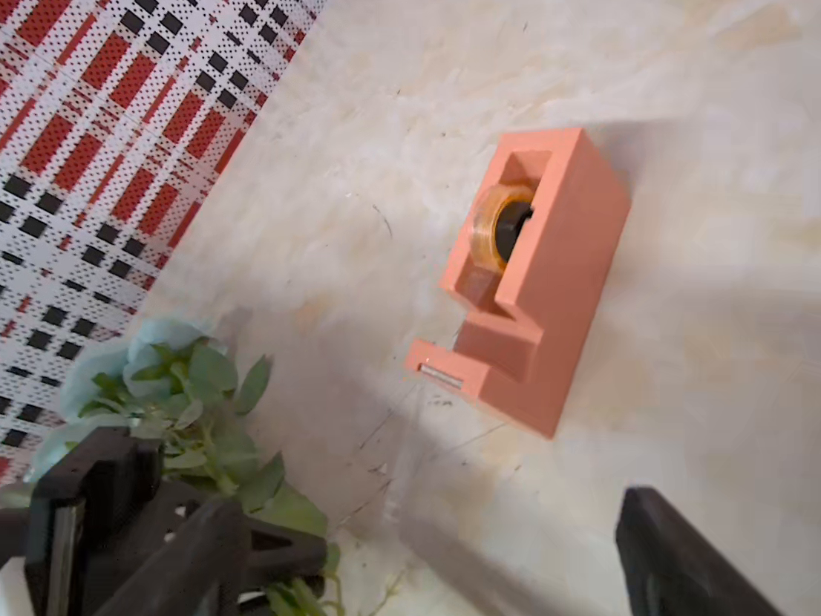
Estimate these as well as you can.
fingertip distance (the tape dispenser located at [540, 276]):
4.8in
